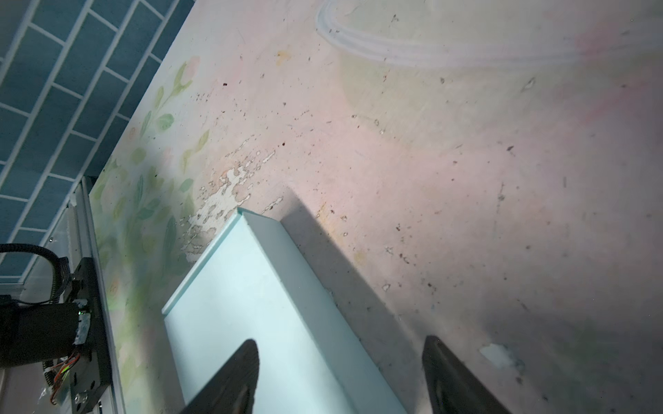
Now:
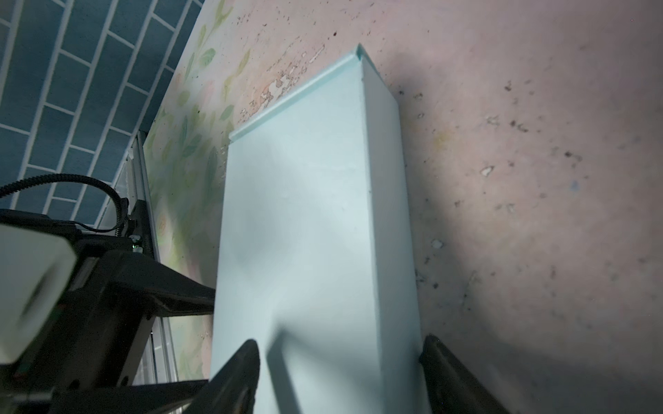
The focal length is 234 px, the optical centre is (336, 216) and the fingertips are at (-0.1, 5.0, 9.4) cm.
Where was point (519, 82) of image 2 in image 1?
[404, 226]
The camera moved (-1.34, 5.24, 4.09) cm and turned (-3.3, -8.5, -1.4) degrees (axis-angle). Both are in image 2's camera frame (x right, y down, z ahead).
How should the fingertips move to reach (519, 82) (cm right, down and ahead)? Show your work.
Same point in image 1: (404, 226)
Lens distortion: small
With the camera's turn undone = (404, 226) rotated by (3.3, 8.5, 1.4) degrees = (443, 215)
Shift in y = 215 - 82 = 133 px
Pixels from centre = 215 - 216 = -1 px
Depth = (focal length * move down - pixels from centre * move ahead) / shift = (234 * 5.24 - (-1) * 4.09) / 133 = (1226.16 - (-4.09)) / 133 = 1230.25 / 133 = 9.2 cm
Right of the camera ≈ 7.2 cm
Down from the camera ≈ -5.0 cm
Offset = (right, down, depth) - fingertips = (7.2, -5.0, 9.2) - (-0.1, 5.0, 9.4) = (7.3, -10.0, -0.2) cm
Is that point where the fingertips would close? no
